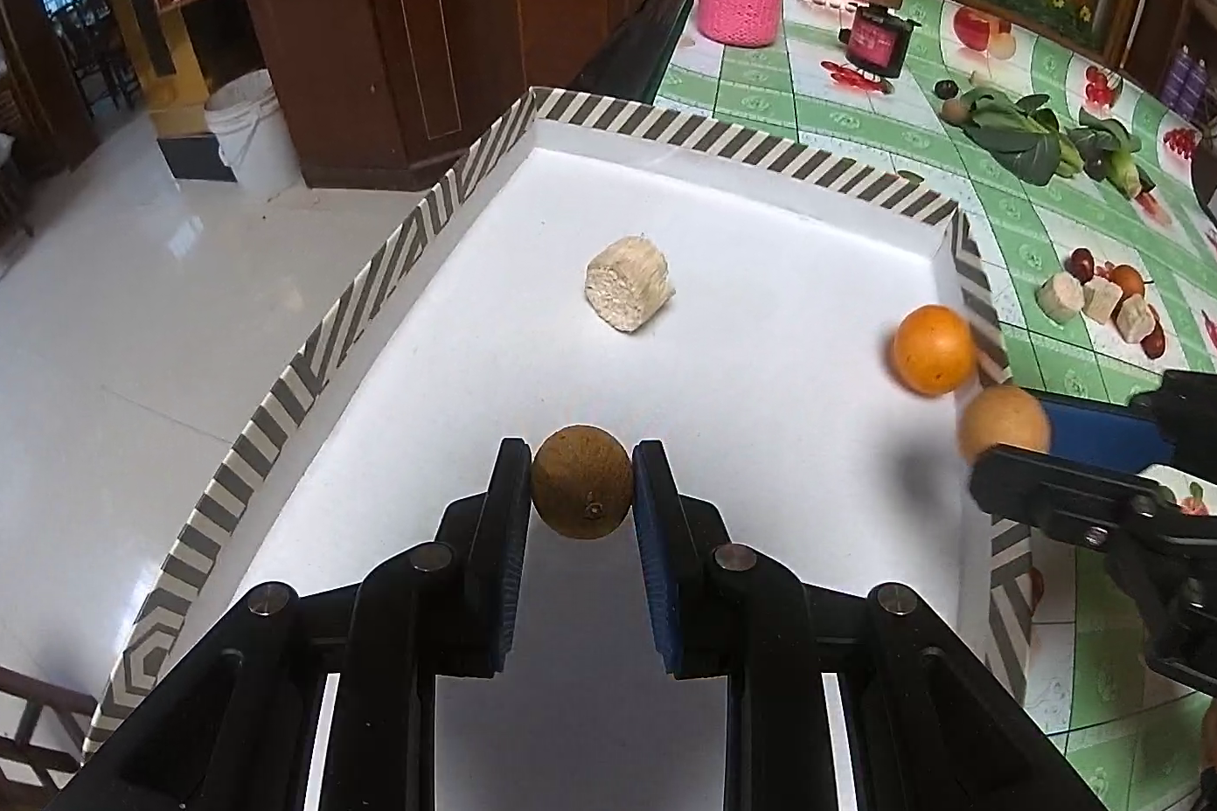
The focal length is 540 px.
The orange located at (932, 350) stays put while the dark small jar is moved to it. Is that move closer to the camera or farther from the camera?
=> Closer.
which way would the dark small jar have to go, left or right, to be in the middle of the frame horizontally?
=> Left.
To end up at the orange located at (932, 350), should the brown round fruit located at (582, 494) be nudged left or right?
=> Right.
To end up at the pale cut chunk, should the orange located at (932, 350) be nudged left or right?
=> Left.
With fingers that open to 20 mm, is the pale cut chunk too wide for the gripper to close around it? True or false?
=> True.
